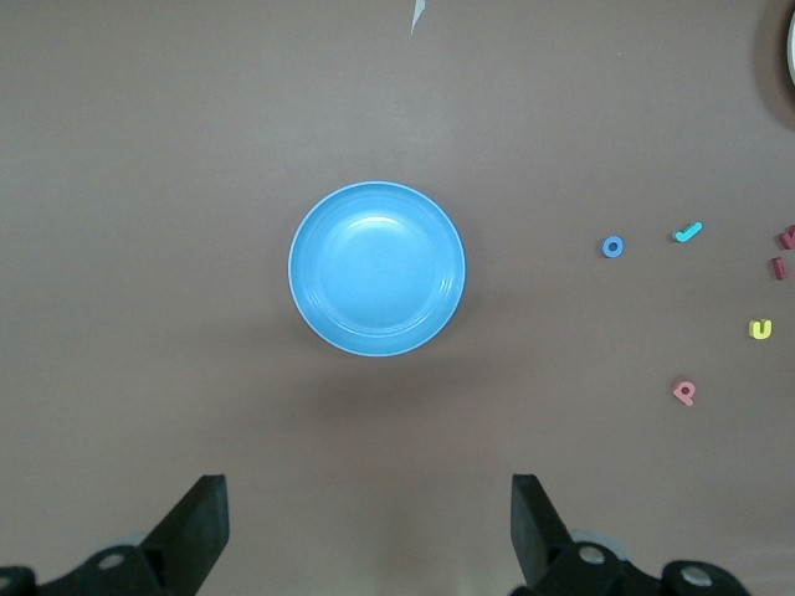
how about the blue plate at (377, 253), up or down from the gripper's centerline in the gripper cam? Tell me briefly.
Should be up.

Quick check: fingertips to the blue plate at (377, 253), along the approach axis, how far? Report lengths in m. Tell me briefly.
Still 0.399 m.

